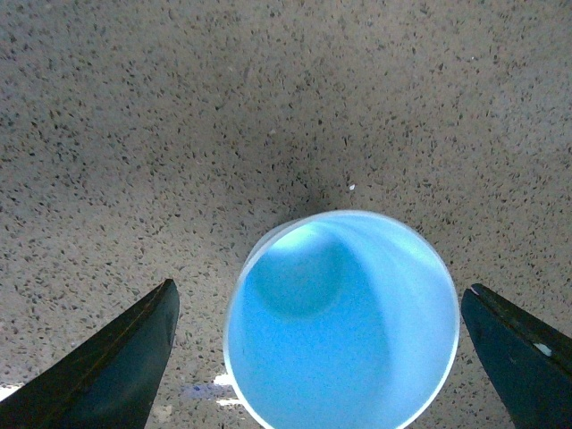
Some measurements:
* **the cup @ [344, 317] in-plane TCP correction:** Right: 0.8 inches, down: 2.4 inches
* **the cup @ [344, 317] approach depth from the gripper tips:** 2.0 inches
